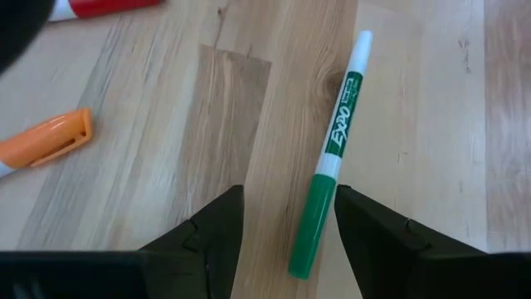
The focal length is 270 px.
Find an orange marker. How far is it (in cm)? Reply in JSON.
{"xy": [56, 136], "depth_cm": 11.6}
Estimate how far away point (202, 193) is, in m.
0.127
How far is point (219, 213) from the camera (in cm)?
7.8
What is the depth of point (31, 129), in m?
0.115
